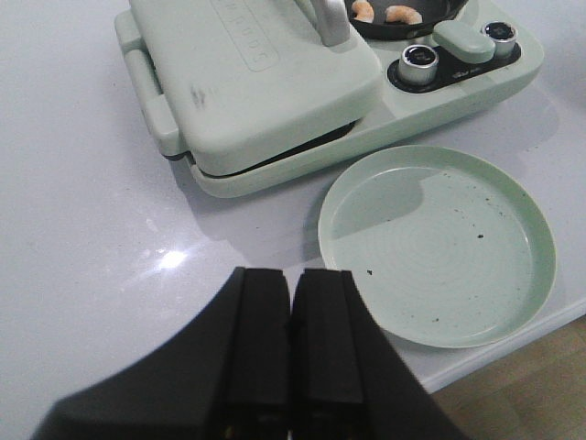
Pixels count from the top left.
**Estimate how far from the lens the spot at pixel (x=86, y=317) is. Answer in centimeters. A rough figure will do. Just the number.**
36

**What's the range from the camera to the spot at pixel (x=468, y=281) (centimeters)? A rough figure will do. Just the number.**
36

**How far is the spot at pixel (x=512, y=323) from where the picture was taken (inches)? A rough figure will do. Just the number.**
13

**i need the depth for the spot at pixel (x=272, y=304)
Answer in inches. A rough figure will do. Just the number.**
4

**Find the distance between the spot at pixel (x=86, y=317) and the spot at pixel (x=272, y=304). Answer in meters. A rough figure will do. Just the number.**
0.31

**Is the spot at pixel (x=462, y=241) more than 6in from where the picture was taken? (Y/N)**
Y

